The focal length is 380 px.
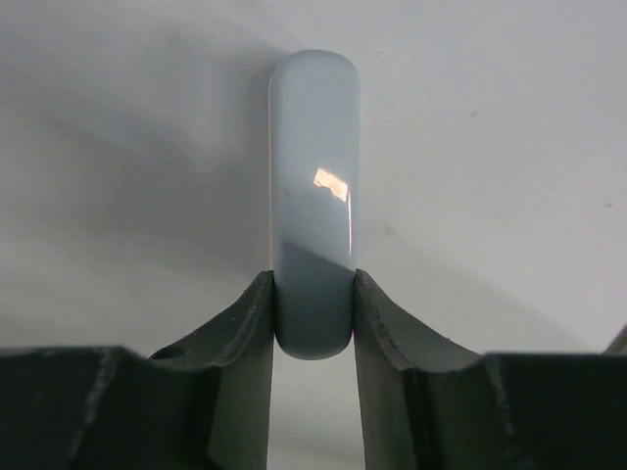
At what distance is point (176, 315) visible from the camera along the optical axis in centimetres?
17.5

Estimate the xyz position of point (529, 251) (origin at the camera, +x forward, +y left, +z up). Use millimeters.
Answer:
(199, -111, -7)

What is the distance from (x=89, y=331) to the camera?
0.170 metres

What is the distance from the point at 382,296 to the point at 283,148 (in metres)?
0.057

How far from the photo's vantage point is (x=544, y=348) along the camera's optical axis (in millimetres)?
225

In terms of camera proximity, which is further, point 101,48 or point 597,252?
point 597,252

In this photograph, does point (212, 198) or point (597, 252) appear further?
point (597, 252)

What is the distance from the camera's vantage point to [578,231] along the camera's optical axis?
0.200 meters

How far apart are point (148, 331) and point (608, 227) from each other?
0.790 ft

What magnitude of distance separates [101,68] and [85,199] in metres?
0.050

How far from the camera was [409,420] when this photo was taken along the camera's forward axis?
0.060m

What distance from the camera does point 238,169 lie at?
15.7 cm

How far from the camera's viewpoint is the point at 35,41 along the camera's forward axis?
0.130 meters

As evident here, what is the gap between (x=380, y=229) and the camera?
0.587 ft

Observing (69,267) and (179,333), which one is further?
(179,333)

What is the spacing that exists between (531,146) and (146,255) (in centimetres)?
18.1

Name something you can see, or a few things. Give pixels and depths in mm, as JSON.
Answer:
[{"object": "pale blue-white tube", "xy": [313, 196], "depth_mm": 128}]

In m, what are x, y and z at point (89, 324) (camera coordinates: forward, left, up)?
(0.169, 0.102, -0.039)
